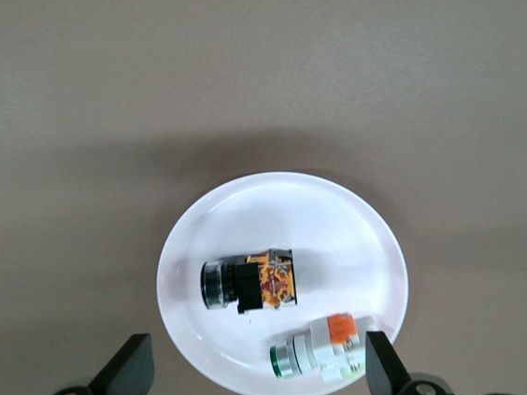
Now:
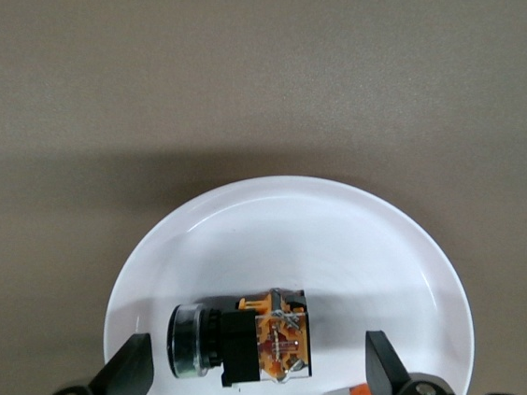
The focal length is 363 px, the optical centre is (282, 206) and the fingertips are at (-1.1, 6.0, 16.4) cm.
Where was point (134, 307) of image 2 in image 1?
[175, 264]
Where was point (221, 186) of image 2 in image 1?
[233, 179]
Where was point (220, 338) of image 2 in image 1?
[235, 280]
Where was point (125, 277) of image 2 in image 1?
[168, 245]
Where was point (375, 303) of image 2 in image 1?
[342, 257]
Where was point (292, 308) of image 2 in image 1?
[283, 260]
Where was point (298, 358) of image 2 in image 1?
[287, 292]
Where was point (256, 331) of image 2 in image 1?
[258, 276]
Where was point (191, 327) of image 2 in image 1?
[215, 275]
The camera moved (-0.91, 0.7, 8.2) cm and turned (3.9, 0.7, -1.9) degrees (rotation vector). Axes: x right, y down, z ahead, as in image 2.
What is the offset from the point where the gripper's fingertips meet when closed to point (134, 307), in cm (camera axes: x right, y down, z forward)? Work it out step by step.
Same point in image 1: (175, 264)
Lens distortion: small
With the camera's turn undone = (175, 264) rotated by (-3.9, -0.7, 1.9) degrees = (166, 286)
Parallax in x = 166 - 134 = 32 px
Pixels from centre = 166 - 282 = -116 px
Depth = (focal length * move right - pixels from centre * move ahead) / parallax = (363 * (-0.91) - (-116) * 8.2) / 32 = (-330.33 - (-951.2)) / 32 = 620.87 / 32 = 19.4 cm
Right of the camera = (x - centre x) * depth / focal length = (134 - 282) * 19.4 / 363 = -7.9 cm
Down from the camera = (y - centre y) * depth / focal length = (307 - 206) * 19.4 / 363 = 5.4 cm
From the fingertips = (right, down, depth) - fingertips = (-7.9, 5.4, 19.4) - (-1.1, 6.0, 16.4) = (-6.8, -0.6, 3.0) cm
Between the fingers? no
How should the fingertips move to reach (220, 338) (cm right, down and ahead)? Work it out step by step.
Same point in image 1: (235, 280)
Lens distortion: small
With the camera's turn undone = (235, 280) rotated by (-3.9, -0.7, 1.9) degrees = (227, 305)
Parallax in y = 305 - 338 = -33 px
Pixels from centre = 305 - 206 = 99 px
Depth = (focal length * move down - pixels from centre * move ahead) / parallax = (363 * 0.7 - 99 * 8.2) / (-33) = (254.1 - 811.8) / (-33) = -557.7 / (-33) = 16.9 cm
Right of the camera = (x - centre x) * depth / focal length = (220 - 282) * 16.9 / 363 = -2.9 cm
Down from the camera = (y - centre y) * depth / focal length = (338 - 206) * 16.9 / 363 = 6.1 cm
From the fingertips = (right, down, depth) - fingertips = (-2.9, 6.1, 16.9) - (-1.1, 6.0, 16.4) = (-1.8, 0.1, 0.5) cm
Between the fingers? maybe
